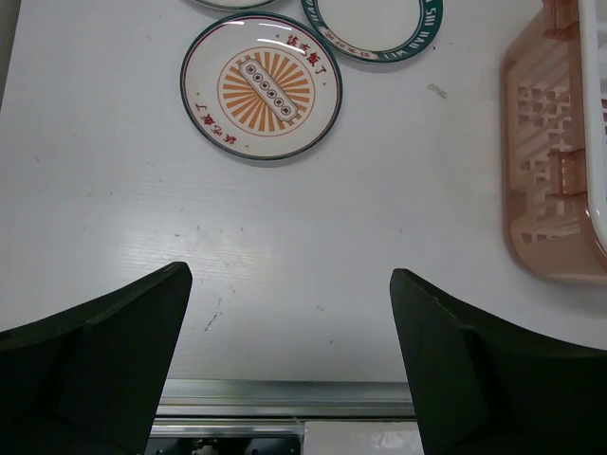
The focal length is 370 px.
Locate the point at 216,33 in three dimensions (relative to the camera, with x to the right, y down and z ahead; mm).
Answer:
(-108, -246, 461)

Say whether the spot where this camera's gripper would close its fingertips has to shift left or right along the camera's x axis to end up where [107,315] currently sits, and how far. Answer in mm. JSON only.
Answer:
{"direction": "left", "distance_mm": 42}

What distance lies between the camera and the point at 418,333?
0.11m

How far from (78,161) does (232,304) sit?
24.6 cm

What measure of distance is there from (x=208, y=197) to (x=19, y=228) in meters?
0.21

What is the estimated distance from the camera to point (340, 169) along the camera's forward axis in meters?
0.47

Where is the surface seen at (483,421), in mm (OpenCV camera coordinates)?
(35, 38, 73)

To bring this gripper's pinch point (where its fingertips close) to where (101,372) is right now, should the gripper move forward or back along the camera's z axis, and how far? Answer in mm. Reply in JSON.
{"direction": "back", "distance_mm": 63}

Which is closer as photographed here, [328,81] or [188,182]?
[188,182]

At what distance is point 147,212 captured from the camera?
0.43 m

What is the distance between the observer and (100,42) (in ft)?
1.50

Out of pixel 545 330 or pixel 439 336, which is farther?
pixel 545 330

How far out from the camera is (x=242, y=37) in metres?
0.47

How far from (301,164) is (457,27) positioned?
0.31 meters

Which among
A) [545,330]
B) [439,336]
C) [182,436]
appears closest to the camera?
[439,336]

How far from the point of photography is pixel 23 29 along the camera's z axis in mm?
446

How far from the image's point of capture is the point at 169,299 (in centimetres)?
12.8

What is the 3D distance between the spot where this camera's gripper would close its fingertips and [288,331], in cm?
30.2

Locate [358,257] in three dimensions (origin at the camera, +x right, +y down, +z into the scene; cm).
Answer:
(6.8, 3.2, 45.8)

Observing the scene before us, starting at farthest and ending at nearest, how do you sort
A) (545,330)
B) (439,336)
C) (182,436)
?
(545,330)
(182,436)
(439,336)

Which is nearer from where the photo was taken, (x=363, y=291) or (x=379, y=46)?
(x=363, y=291)

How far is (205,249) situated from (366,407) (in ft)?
0.87

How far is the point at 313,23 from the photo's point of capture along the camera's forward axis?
0.48 meters

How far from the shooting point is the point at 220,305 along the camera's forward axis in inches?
16.84

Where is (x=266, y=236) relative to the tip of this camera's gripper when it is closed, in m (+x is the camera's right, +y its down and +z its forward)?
(-0.038, -0.010, 0.298)

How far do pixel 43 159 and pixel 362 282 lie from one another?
40.1 cm

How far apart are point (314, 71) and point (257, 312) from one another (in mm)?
312
